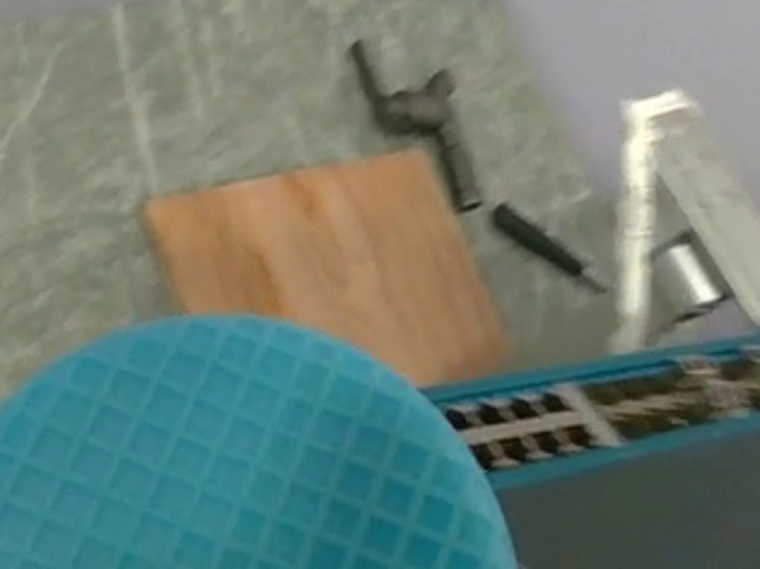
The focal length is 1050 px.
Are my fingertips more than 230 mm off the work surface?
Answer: Yep
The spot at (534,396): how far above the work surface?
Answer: 273 mm
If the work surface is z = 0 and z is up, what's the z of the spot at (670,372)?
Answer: 276 mm
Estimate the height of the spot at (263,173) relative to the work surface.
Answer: 0 mm
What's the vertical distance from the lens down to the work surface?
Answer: 518 mm
